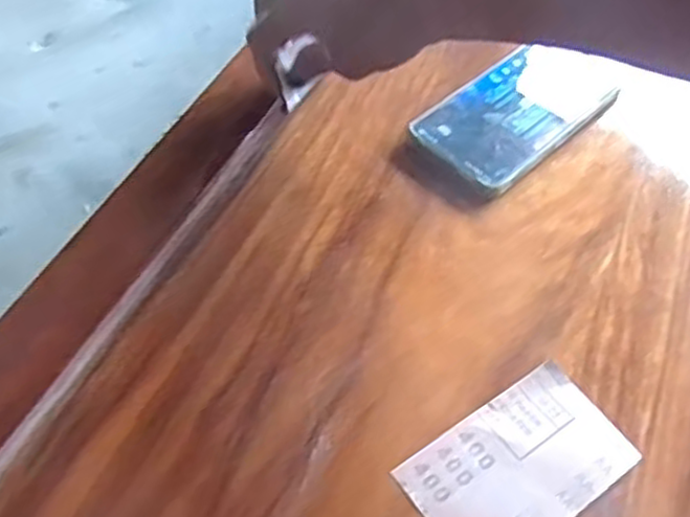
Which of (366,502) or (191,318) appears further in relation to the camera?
(191,318)

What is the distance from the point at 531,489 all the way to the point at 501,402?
50 mm

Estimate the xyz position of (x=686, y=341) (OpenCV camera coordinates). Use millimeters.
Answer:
(200, 49, 436)

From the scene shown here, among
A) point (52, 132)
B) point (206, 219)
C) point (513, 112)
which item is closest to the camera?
point (206, 219)

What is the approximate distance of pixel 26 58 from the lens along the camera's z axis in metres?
0.913

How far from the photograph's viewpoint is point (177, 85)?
0.890 m

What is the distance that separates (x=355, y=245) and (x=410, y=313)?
5.8 cm

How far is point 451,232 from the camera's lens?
47.5 cm

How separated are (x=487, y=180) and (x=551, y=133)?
66 mm

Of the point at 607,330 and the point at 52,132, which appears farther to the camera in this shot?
the point at 52,132

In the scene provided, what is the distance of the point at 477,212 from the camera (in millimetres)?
486

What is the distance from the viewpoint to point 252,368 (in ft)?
1.357

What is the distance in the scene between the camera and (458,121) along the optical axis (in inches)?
20.40

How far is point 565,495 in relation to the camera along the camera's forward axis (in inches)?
14.74

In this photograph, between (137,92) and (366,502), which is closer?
(366,502)

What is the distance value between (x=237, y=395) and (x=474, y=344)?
0.440ft

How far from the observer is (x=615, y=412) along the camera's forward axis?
406 mm

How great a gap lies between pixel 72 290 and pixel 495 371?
0.241m

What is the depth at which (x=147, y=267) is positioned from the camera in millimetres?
459

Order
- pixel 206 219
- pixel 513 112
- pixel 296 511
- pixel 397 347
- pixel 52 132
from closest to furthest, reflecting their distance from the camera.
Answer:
1. pixel 296 511
2. pixel 397 347
3. pixel 206 219
4. pixel 513 112
5. pixel 52 132

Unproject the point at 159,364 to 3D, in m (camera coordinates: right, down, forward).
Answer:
(-0.098, 0.057, 0.412)

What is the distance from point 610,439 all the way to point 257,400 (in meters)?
0.189

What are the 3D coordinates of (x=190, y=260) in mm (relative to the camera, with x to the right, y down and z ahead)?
(-90, 1, 455)
